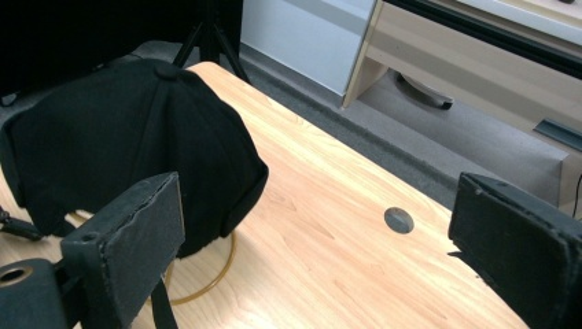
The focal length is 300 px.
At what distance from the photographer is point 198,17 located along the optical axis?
1.46m

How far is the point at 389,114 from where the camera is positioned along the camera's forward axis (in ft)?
5.58

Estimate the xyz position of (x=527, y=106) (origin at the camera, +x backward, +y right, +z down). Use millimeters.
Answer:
(-1157, 928, -227)

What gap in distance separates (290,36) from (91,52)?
1001 millimetres

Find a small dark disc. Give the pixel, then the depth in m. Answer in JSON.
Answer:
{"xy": [400, 221], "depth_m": 0.479}

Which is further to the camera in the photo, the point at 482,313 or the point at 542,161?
the point at 542,161

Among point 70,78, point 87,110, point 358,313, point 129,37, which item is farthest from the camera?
point 129,37

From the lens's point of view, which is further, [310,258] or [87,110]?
[310,258]

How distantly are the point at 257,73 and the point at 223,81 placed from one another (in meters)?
1.18

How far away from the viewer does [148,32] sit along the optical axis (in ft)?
5.35

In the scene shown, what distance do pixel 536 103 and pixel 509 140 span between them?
0.66 meters

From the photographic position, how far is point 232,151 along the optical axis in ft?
0.79

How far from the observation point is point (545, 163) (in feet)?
5.31

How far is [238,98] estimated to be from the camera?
0.63m

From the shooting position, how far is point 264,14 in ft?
5.41

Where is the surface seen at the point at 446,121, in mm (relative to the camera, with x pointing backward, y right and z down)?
(-1744, 917, -252)

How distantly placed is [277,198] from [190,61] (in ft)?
5.12

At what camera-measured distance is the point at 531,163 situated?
1600mm
